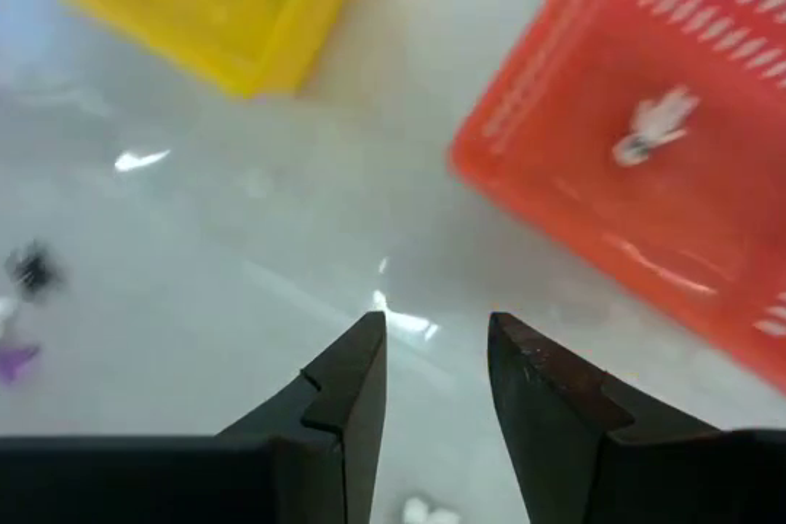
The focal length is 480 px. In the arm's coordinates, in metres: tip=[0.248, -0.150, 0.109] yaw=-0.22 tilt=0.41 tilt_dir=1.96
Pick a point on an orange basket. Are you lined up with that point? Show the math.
Orange basket: at (724, 226)
Going straight down, the gripper lands at: (483, 294)
Offset right in the image: about 0.100 m
Offset up in the image: about 0.031 m
Image right, in the arm's axes = (cos(yaw), sin(yaw)) = (cos(-0.22), sin(-0.22)) = (0.976, -0.218)
Image up, in the arm's axes = (-sin(yaw), cos(yaw)) = (0.218, 0.976)
Move = offset right * image right + offset up * image up = 0.100 * (0.976, -0.218) + 0.031 * (0.218, 0.976) = (0.104, 0.008) m
Target = tip + move = (0.248, -0.150) + (0.104, 0.008) = (0.352, -0.142) m
Length of the move = sqrt(0.104^2 + 0.008^2) = 0.104 m
Lined up (within 0.02 m)? 0.104 >= 0.02, so no
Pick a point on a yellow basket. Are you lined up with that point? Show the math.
Yellow basket: at (246, 42)
Going straight down, the gripper lands at: (483, 294)
Offset right in the image: about -0.112 m
Offset up in the image: about 0.119 m
Image right, in the arm's axes = (cos(yaw), sin(yaw)) = (cos(-0.22), sin(-0.22)) = (0.976, -0.218)
Image up, in the arm's axes = (-sin(yaw), cos(yaw)) = (0.218, 0.976)
Move = offset right * image right + offset up * image up = -0.112 * (0.976, -0.218) + 0.119 * (0.218, 0.976) = (-0.083, 0.141) m
Target = tip + move = (0.248, -0.150) + (-0.083, 0.141) = (0.165, -0.009) m
Length of the move = sqrt((-0.083)^2 + 0.141^2) = 0.164 m
Lined up (within 0.02 m)? 0.164 >= 0.02, so no
